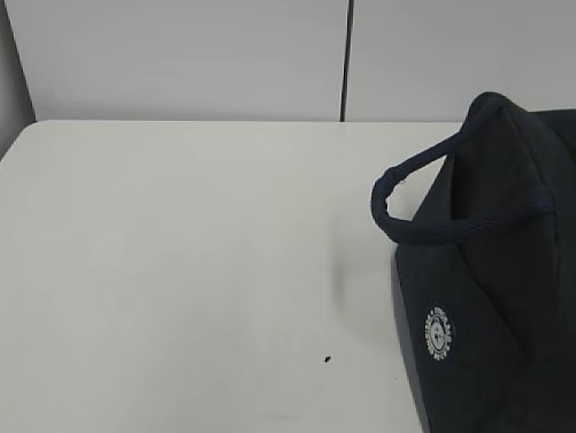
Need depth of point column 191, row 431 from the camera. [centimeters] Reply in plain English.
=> The camera is separated from point column 191, row 431 by 38.4 centimeters.
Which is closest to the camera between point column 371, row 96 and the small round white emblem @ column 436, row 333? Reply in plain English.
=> Of the small round white emblem @ column 436, row 333 and point column 371, row 96, the one nearer the lens is the small round white emblem @ column 436, row 333.
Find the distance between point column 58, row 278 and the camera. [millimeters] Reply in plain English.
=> The depth of point column 58, row 278 is 476 millimeters.
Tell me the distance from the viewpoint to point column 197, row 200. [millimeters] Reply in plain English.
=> In this image, the depth of point column 197, row 200 is roughly 539 millimeters.
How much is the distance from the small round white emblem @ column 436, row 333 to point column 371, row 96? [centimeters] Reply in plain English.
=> distance from the small round white emblem @ column 436, row 333 to point column 371, row 96 is roughly 35.5 centimeters
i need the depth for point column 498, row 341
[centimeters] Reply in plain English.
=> Looking through the camera, point column 498, row 341 is about 32.6 centimeters away.
